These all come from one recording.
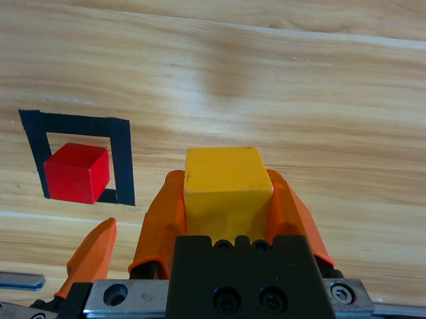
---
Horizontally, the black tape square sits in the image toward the left.
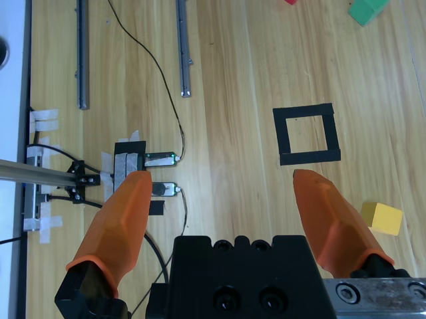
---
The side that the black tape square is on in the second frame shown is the right.
